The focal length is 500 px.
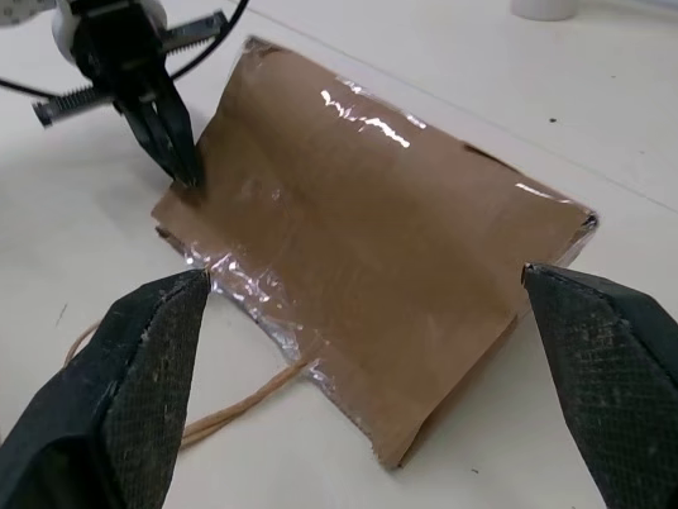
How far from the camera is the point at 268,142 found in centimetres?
26.3

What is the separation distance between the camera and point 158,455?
0.073 m

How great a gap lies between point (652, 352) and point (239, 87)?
24.8cm

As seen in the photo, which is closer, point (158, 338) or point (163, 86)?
point (158, 338)

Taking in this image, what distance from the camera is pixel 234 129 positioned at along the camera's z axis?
0.920 feet

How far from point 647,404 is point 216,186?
0.259m

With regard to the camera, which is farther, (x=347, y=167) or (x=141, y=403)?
(x=347, y=167)

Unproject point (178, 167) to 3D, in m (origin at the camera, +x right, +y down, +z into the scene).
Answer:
(-0.096, -0.052, 0.295)

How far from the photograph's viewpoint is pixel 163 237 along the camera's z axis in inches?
12.42

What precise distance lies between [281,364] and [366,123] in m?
0.123

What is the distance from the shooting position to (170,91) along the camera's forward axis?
298mm

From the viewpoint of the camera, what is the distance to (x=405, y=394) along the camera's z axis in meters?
0.216

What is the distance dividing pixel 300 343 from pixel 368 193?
0.267 feet

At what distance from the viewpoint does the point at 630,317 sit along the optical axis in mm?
73

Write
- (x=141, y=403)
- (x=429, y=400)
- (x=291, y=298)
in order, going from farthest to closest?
(x=291, y=298), (x=429, y=400), (x=141, y=403)

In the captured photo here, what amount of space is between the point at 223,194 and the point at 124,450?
9.44 inches

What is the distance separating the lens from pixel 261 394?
23.5 centimetres

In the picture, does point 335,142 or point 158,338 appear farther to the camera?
point 335,142

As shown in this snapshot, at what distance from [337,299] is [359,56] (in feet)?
1.139

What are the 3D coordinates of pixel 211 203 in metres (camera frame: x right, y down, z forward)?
(-0.076, -0.031, 0.295)

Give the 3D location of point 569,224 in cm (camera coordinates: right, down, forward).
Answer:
(8.1, -1.1, 18.0)

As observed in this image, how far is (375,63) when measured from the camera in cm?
49.5

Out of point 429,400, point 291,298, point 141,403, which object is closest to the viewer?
point 141,403
